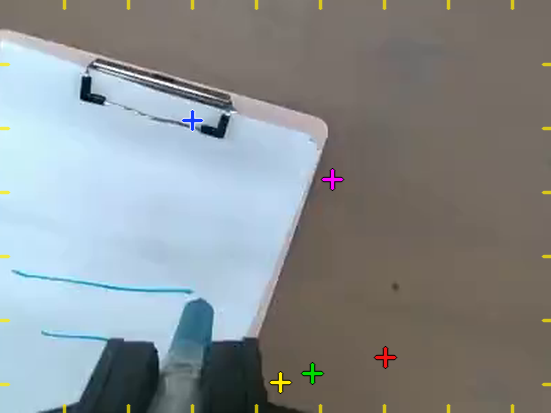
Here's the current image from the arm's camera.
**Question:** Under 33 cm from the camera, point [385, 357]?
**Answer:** Nope

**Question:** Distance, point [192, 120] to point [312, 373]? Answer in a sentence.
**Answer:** The distance from point [192, 120] to point [312, 373] is 21.1 cm.

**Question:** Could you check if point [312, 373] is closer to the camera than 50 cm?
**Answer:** Yep

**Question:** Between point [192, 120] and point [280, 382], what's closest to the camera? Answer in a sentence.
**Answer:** When point [192, 120] and point [280, 382] are compared by distance to the camera, the closer is point [192, 120].

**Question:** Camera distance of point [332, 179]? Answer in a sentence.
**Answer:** The distance between the camera and point [332, 179] comes out to 36.4 cm.

